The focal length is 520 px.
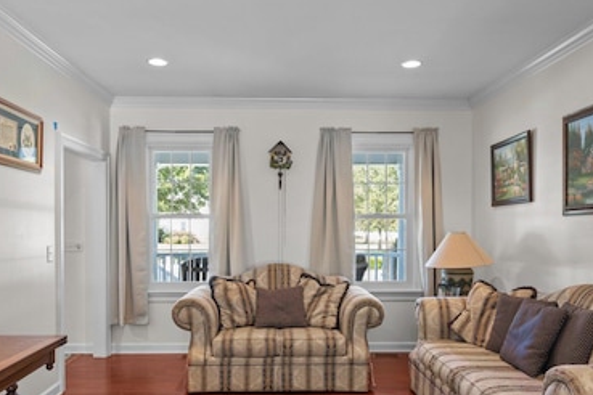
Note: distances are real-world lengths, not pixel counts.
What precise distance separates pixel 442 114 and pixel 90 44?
138 inches

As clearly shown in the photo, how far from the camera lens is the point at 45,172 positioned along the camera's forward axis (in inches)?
153

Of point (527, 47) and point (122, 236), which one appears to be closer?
point (527, 47)

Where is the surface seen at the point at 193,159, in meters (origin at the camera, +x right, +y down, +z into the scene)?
(-1.09, -0.39, 5.49)

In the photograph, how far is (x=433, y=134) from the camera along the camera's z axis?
5.43 meters

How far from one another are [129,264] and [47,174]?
1.52 meters

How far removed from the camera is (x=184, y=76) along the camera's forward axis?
15.0 ft

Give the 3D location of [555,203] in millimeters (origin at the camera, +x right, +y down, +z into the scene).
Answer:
(1910, 48, 3855)

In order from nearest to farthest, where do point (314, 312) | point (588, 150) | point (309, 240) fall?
point (588, 150)
point (314, 312)
point (309, 240)

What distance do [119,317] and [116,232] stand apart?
857 millimetres

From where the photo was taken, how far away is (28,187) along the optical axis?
11.8 ft

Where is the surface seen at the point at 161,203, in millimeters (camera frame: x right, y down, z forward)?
(-1430, 67, 5468)

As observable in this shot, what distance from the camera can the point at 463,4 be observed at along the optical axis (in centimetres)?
316

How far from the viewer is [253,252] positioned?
211 inches

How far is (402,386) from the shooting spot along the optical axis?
4.24 metres

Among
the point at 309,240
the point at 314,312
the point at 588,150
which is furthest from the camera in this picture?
the point at 309,240

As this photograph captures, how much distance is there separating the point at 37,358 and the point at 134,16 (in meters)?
2.10

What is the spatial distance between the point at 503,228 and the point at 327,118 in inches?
81.0

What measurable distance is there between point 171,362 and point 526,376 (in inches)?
131

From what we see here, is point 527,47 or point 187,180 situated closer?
point 527,47

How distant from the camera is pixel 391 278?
218 inches

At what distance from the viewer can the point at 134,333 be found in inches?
207

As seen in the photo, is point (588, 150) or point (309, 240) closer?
point (588, 150)
